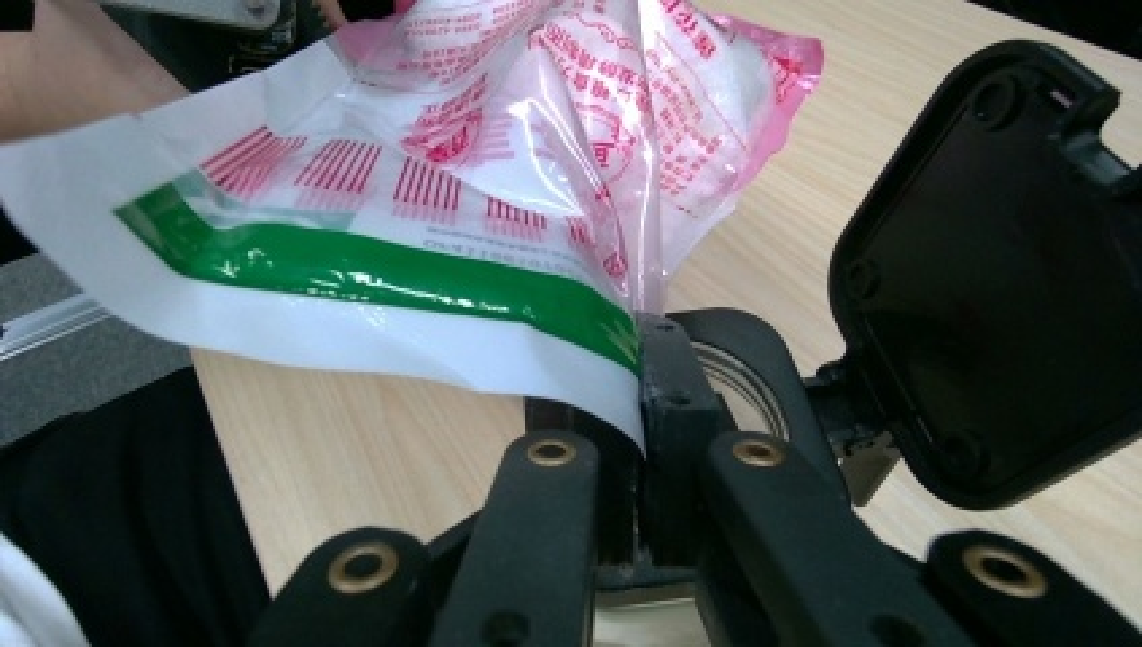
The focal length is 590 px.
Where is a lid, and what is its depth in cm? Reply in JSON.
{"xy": [984, 284], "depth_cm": 11.6}
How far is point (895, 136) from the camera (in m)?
0.356
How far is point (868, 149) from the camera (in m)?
0.348
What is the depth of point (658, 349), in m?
0.094
